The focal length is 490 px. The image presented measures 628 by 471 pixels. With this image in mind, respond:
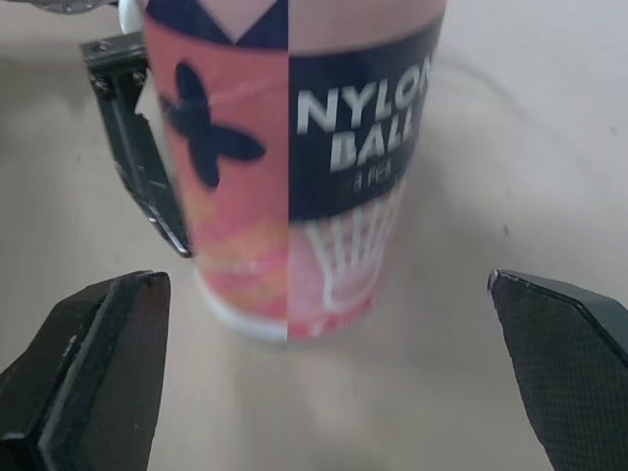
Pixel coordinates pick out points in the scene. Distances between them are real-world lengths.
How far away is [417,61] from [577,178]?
0.140 metres

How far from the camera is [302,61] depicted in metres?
0.085

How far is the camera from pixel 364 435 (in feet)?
0.411

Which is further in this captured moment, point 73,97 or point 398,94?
point 73,97

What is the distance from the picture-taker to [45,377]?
5.8 centimetres

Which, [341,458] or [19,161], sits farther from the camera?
[19,161]

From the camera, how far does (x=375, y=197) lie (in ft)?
0.386

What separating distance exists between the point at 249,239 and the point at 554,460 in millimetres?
76

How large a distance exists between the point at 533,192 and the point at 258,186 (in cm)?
13.7

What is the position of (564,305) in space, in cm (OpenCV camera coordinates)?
(4.1, 1.2, 8.2)

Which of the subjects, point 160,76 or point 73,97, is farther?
point 73,97

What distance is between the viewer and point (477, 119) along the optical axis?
231 mm

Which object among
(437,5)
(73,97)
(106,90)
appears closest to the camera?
(437,5)

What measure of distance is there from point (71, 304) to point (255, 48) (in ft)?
0.170

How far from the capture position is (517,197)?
0.195 meters

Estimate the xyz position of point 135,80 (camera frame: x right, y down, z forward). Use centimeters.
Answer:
(-5.8, -5.0, 15.5)

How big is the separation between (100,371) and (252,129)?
0.053m

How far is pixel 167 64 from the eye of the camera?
0.308 feet

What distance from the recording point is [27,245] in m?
0.159

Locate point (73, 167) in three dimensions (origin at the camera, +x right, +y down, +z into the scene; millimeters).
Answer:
(-97, -27, 189)

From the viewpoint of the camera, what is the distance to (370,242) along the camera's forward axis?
0.431ft

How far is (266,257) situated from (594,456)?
0.078 metres

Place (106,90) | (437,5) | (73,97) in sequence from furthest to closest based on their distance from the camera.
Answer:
(73,97), (106,90), (437,5)
